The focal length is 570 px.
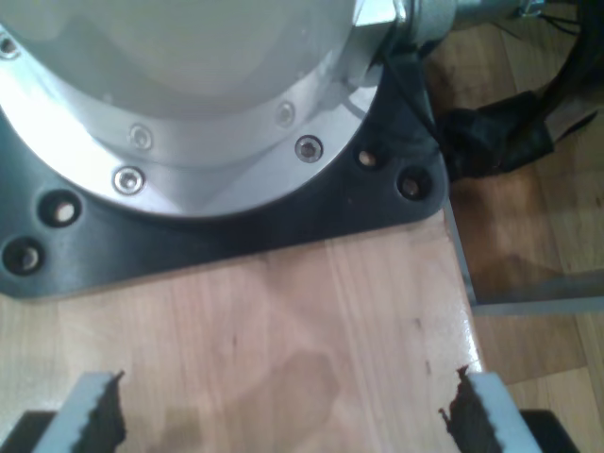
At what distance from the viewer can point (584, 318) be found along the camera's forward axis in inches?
37.18

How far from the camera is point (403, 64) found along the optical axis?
190 millimetres

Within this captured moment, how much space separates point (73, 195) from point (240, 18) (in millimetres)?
97

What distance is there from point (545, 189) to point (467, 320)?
853 millimetres

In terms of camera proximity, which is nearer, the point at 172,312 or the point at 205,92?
the point at 205,92

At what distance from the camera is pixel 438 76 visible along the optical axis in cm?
104.8

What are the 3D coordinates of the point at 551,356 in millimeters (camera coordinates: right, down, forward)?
(398, 201, 930)

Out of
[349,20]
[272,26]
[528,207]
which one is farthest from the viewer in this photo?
[528,207]

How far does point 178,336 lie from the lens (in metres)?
0.178

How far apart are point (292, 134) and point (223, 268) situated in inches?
1.87

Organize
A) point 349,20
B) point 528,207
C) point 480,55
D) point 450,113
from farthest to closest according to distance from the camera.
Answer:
point 480,55, point 528,207, point 450,113, point 349,20

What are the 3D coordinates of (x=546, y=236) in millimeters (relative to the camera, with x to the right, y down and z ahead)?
(400, 9, 951)

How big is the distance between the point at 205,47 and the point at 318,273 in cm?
9.4

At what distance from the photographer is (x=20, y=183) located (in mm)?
174

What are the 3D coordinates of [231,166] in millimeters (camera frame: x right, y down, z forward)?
(-21, -19, 172)

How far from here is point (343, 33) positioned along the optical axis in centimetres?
13.9

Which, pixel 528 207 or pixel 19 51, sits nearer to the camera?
pixel 19 51

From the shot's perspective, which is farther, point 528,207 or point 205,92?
point 528,207

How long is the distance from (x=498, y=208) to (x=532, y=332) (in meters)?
0.207

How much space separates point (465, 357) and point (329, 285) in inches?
1.97

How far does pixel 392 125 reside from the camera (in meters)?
0.193

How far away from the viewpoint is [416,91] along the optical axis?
0.629 ft

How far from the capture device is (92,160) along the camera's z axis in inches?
6.60
